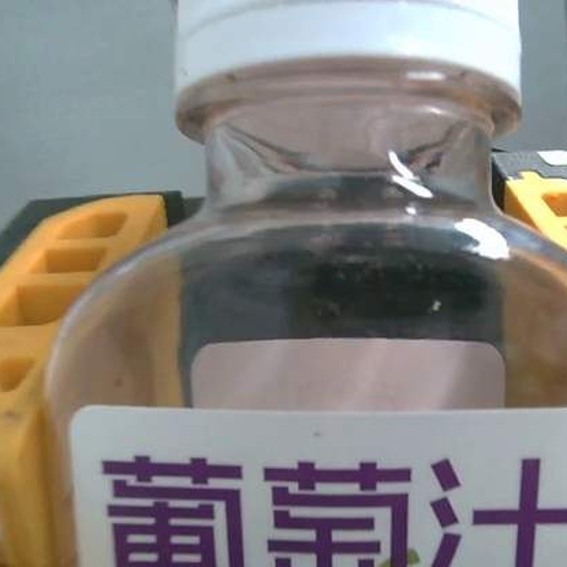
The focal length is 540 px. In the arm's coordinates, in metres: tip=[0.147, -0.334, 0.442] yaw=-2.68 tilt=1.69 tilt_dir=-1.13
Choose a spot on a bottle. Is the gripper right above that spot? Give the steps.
Bottle: at (357, 409)
Going straight down, the gripper lands at: (347, 527)
Gap right in the picture ≈ 0.010 m
Gap up in the picture ≈ -0.032 m (as if seen from straight overhead; perspective puts the point's pixel above the landing spot)
Picture right, in the arm's axes = (cos(yaw), sin(yaw)) = (cos(-2.68), sin(-2.68)) = (-0.895, -0.445)
Picture up, in the arm's axes = (-sin(yaw), cos(yaw)) = (0.445, -0.895)
Move = gap right × picture right + gap up × picture up = 0.010 × (-0.895, -0.445) + (-0.032) × (0.445, -0.895) = (-0.023, 0.024) m
Target = tip + move = (0.147, -0.334) + (-0.023, 0.024) = (0.124, -0.310) m
Distance to move = √((-0.023)² + 0.024²) = 0.033 m
Lined up (within 0.02 m)? 0.033 ≥ 0.02, so no
